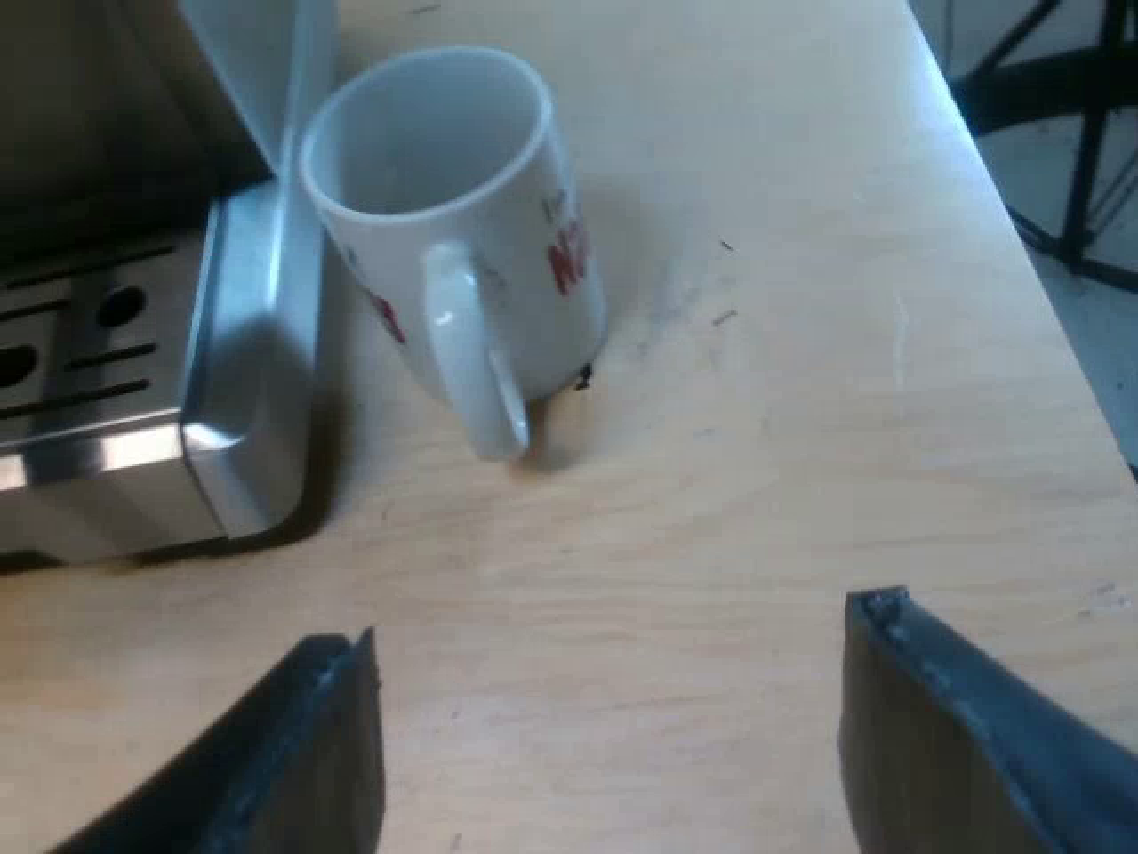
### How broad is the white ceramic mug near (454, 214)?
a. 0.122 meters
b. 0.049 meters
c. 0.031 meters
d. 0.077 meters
d

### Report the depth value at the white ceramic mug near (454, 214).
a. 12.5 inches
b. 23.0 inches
a

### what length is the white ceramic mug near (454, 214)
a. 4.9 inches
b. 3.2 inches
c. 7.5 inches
a

